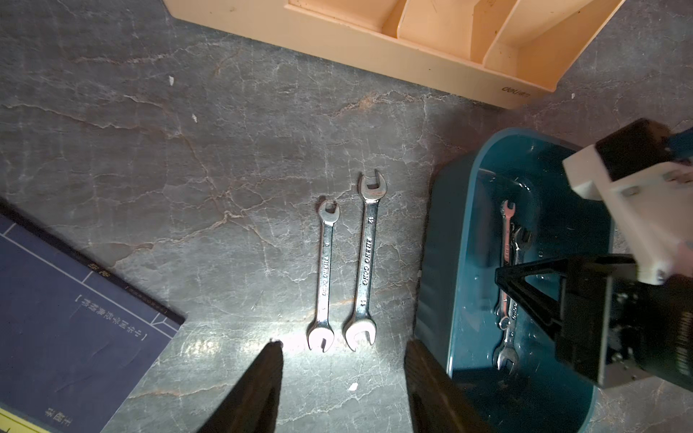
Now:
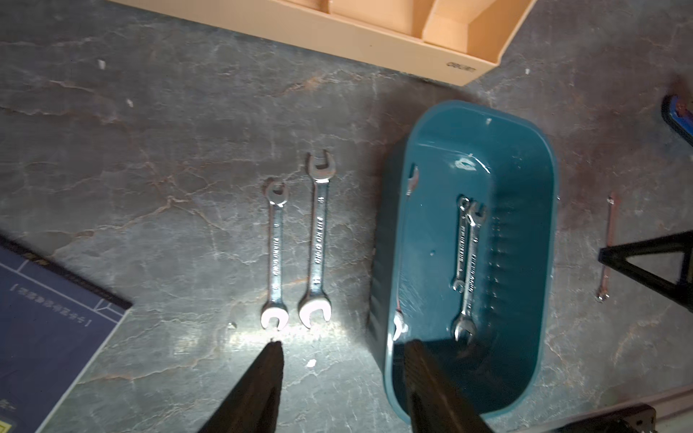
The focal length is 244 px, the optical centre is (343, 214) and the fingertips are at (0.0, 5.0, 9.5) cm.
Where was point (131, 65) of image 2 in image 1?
[198, 82]
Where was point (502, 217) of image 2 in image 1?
[548, 243]
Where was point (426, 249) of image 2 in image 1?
[470, 273]
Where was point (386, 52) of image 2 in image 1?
[443, 75]
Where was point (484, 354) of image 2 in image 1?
[525, 384]
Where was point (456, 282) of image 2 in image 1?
[499, 308]
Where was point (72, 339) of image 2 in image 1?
[127, 353]
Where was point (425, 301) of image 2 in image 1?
[467, 327]
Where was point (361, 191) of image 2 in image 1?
[408, 212]
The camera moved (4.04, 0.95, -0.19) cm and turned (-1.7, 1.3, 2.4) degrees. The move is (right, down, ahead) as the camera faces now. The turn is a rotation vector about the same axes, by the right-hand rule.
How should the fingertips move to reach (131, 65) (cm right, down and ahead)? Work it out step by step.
Same point in image 1: (198, 82)
Lens distortion: small
Without the rotation = (198, 82) rotated by (1.7, -1.3, -2.4) degrees = (182, 77)
Parallax in x = 182 - 131 = 51 px
Pixels from centre = 182 - 343 = -161 px
Depth = (focal length * move right - pixels from centre * move ahead) / parallax = (244 * 4.04 - (-161) * (-0.19)) / 51 = (985.76 - 30.59) / 51 = 955.17 / 51 = 18.7 cm
Right of the camera ~ -16.3 cm
Down from the camera ~ -10.8 cm
Offset = (right, down, depth) - fingertips = (-16.3, -10.8, 18.7) - (0.0, 5.0, 9.5) = (-16.3, -15.8, 9.2) cm
Would closing now pinch that exact spot? no
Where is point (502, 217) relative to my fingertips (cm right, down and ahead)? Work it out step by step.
Same point in image 1: (548, 243)
Lens distortion: small
Without the rotation = (548, 243) rotated by (1.7, -1.3, -2.4) degrees = (539, 227)
Parallax in x = 539 - 502 = 37 px
Pixels from centre = 539 - 343 = 196 px
Depth = (focal length * move right - pixels from centre * move ahead) / parallax = (244 * 4.04 - 196 * (-0.19)) / 37 = (985.76 - (-37.24)) / 37 = 1023 / 37 = 27.6 cm
Right of the camera = (x - centre x) * depth / focal length = (502 - 343) * 27.6 / 244 = 18.0 cm
Down from the camera = (y - centre y) * depth / focal length = (217 - 214) * 27.6 / 244 = 0.3 cm
Offset = (right, down, depth) - fingertips = (18.0, 0.3, 27.6) - (0.0, 5.0, 9.5) = (18.0, -4.7, 18.1) cm
Would closing now pinch that exact spot? no
